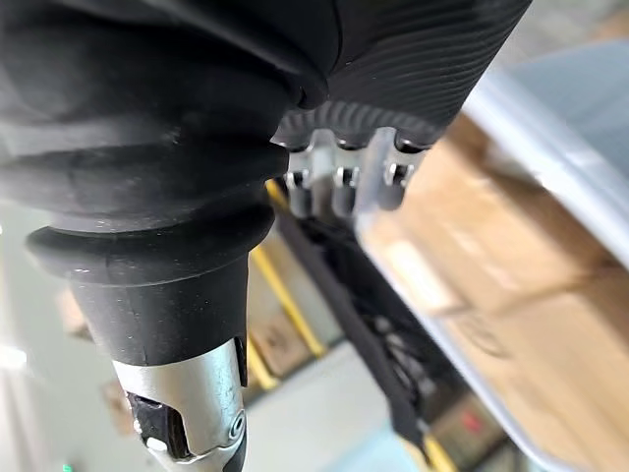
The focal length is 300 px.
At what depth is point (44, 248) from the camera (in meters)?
0.060

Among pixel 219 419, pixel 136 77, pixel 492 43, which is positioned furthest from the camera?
pixel 219 419

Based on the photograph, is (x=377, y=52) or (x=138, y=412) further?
(x=138, y=412)

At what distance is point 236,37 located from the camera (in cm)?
4.4

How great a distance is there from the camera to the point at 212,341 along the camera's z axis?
85 mm

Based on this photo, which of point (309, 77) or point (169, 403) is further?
point (169, 403)

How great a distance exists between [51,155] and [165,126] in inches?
0.79

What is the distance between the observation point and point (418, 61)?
6.6cm

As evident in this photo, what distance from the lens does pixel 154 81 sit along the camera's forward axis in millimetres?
43

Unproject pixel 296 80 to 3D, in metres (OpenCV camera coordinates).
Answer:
(-0.002, -0.031, 0.056)

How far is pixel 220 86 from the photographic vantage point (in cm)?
4.7

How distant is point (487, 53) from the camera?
6.7 centimetres

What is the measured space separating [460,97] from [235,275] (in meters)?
0.078

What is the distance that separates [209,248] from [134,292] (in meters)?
0.020

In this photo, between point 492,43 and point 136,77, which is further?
point 492,43

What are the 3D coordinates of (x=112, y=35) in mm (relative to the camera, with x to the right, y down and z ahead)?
(-26, -28, 39)

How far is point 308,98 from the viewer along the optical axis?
6.3 centimetres

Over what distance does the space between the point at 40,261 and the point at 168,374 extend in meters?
0.043

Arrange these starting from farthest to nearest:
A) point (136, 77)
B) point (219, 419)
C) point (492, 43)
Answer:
point (219, 419) > point (492, 43) > point (136, 77)

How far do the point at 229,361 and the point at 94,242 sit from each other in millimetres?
52

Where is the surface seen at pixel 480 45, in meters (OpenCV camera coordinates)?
(0.038, -0.044, 0.065)

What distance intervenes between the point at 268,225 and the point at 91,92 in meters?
0.042

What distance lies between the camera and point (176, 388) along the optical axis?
0.085 metres
